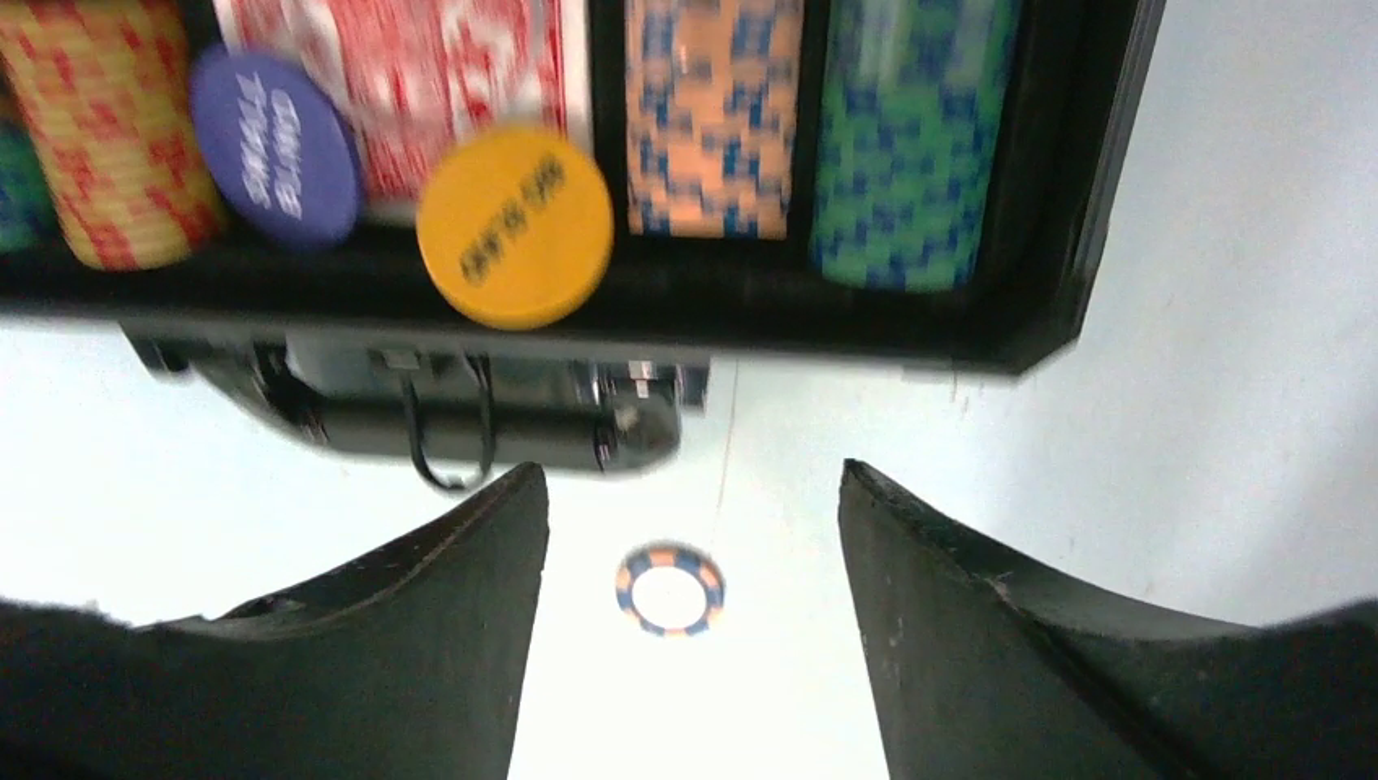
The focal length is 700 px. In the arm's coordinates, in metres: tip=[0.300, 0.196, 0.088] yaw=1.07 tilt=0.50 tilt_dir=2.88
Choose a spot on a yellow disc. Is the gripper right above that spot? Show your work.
Yellow disc: pixel (514, 215)
Where the gripper would land: (709, 409)
Offset right in the picture ≈ -0.047 m
Offset up in the picture ≈ 0.048 m
Picture right, in the arm's axes = (cos(yaw), sin(yaw)) = (cos(1.07), sin(1.07)) = (0.480, 0.877)
Picture up, in the arm's axes = (-sin(yaw), cos(yaw)) = (-0.877, 0.480)
Move = offset right × picture right + offset up × picture up = -0.047 × (0.480, 0.877) + 0.048 × (-0.877, 0.480) = (-0.065, -0.018) m
New position = tip + move = (0.300, 0.196) + (-0.065, -0.018) = (0.235, 0.178) m
Length of the move = √((-0.065)² + (-0.018)²) = 0.067 m
Lined up (within 0.02 m)? 0.067 ≥ 0.02, so no
